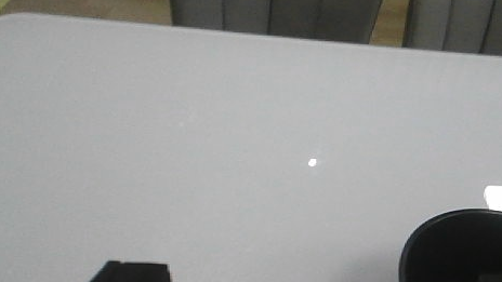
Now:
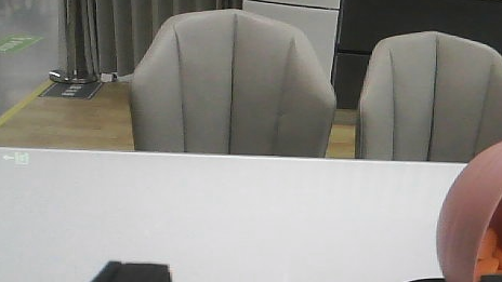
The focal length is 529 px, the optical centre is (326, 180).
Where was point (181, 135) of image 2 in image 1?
[219, 2]
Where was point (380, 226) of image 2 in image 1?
[424, 129]
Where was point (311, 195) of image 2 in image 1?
[353, 88]
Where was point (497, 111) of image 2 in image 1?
out of view
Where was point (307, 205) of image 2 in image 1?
[348, 101]
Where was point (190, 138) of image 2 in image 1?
[229, 6]
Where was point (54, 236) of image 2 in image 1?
[87, 122]
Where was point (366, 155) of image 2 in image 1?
[415, 37]
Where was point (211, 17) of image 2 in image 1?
out of view
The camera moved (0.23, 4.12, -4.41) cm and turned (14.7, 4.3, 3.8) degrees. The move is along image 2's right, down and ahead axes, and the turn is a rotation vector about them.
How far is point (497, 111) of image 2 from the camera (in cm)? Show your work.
In image 1: out of view, so can't triangulate
Depth by eye ~ 135.3 cm
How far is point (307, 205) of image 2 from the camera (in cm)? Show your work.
In image 1: (348, 101)
Lens distortion: small
Corrected for the turn = (348, 101) rotated by (-14.7, -4.3, -3.8) degrees = (307, 238)
Parallax in y = 238 - 205 = 33 px
Pixels from centre = 238 - 180 = 58 px
Depth = (focal length * move down - pixels from centre * move ahead) / parallax = (529 * 4.12 - 58 * (-4.41)) / 33 = (2179.48 - (-255.78)) / 33 = 2435.26 / 33 = 73.8 cm
